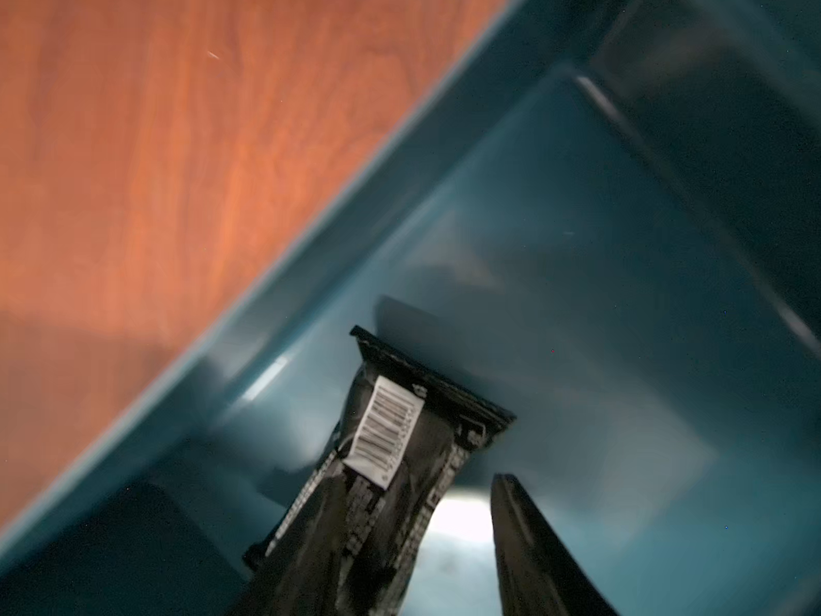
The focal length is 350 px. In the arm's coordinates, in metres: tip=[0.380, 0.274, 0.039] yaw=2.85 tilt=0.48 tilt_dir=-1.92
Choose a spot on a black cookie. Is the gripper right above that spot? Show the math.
Black cookie: at (389, 452)
Going straight down, the gripper lands at: (428, 501)
Gap right in the image ≈ -0.011 m
Gap up in the image ≈ 0.012 m
Image right, in the arm's axes = (cos(yaw), sin(yaw)) = (cos(2.85), sin(2.85)) = (-0.958, 0.287)
Image up, in the arm's axes = (-sin(yaw), cos(yaw)) = (-0.287, -0.958)
Move = gap right * image right + gap up * image up = -0.011 * (-0.958, 0.287) + 0.012 * (-0.287, -0.958) = (0.007, -0.015) m
Target = tip + move = (0.380, 0.274) + (0.007, -0.015) = (0.387, 0.259) m
Distance to move = sqrt(0.007^2 + (-0.015)^2) = 0.017 m
Lined up (within 0.02 m)? 0.017 < 0.02, so yes
